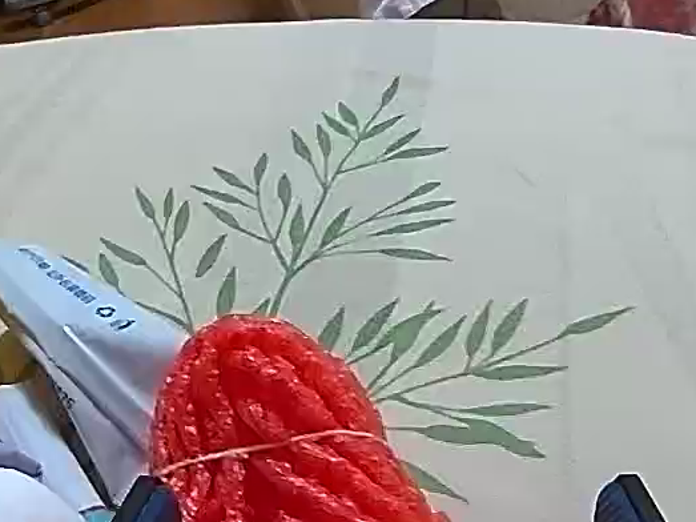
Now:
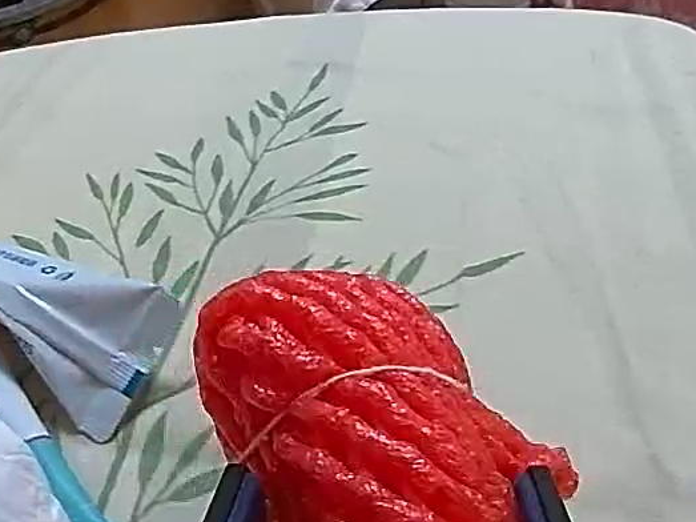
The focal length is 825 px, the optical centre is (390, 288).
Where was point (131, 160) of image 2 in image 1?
[185, 175]
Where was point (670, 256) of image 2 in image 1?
out of view
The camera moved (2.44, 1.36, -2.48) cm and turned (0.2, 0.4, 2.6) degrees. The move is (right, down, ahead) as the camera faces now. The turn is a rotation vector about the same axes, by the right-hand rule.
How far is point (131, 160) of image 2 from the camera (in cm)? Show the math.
In image 1: (185, 175)
Lens distortion: too large to triangulate
Depth ≈ 30.1 cm
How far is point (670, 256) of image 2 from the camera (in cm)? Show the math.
In image 1: out of view, so can't triangulate
Depth ≈ 24.2 cm
